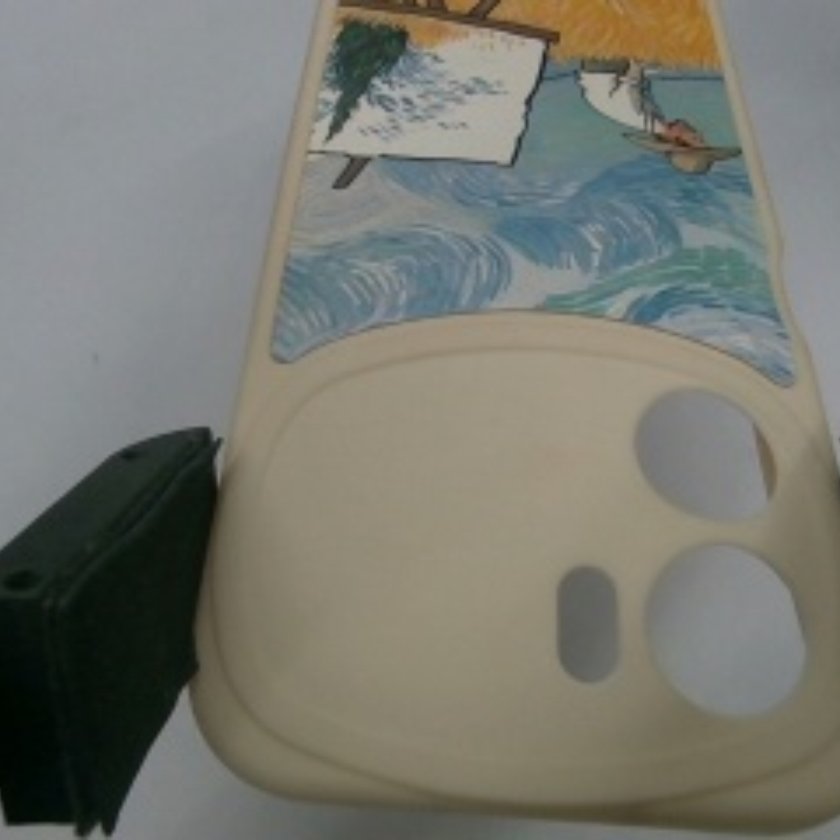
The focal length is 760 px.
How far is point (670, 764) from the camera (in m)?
0.076
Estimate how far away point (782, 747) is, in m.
0.077
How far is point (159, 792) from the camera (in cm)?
14.3
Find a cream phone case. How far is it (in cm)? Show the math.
Pixel: (523, 285)
Opposite edges: (239, 414), (820, 414)
Size in the image = 820 − 239 = 581 px
Actual size ≈ 7.0 cm
Depth = focal length × actual size / size in the image = 760 × 7.0 / 581 = 9.2 cm
